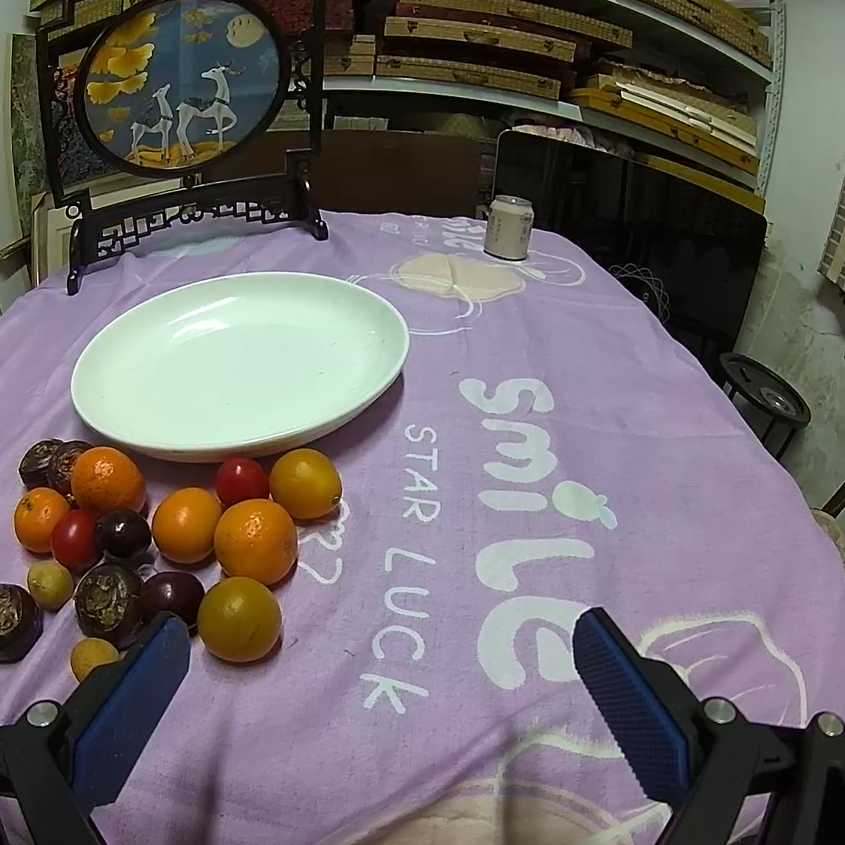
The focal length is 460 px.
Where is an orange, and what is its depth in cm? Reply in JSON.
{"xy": [258, 536], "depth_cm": 19.8}
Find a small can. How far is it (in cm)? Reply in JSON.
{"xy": [508, 234], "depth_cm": 56.3}
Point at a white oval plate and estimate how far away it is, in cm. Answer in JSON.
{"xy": [245, 363], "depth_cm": 33.9}
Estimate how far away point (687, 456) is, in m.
0.295
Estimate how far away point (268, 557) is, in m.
0.198
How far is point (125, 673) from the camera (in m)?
0.077
